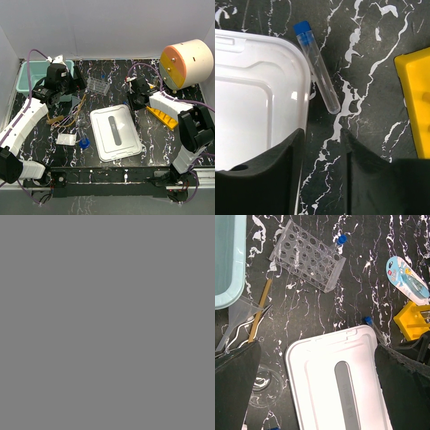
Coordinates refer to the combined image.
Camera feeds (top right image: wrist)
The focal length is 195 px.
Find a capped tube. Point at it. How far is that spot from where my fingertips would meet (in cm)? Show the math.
Where the fingertips would meet: pixel (321, 132), depth ≈ 14.9 cm
Capped tube: pixel (318, 67), depth ≈ 17.6 cm
Ahead = object depth - fingertip depth = 17.6 - 14.9 = 2.7 cm
Right of the fingertips ≈ -0.4 cm
Down from the fingertips ≈ -5.6 cm
Straight-line distance = √(ahead² + right² + down²) = √(2.7² + (-0.4)² + (-5.6)²) = 6.2 cm
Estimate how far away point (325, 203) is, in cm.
22.9
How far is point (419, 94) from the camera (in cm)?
16.8
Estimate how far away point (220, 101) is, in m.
0.174
